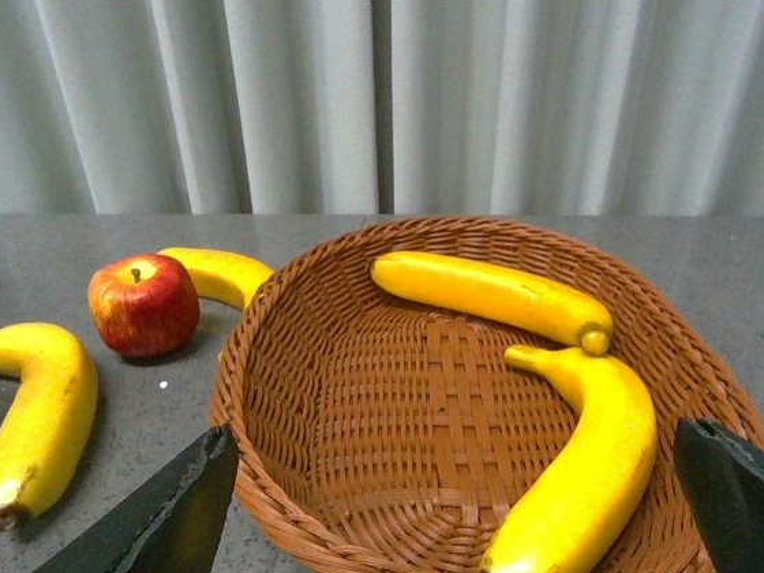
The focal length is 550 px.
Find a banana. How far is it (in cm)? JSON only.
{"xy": [535, 303], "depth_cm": 35.7}
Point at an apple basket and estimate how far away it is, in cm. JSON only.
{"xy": [389, 433], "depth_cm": 30.6}
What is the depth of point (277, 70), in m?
0.583
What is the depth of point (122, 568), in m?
0.067
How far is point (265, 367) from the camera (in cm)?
30.0
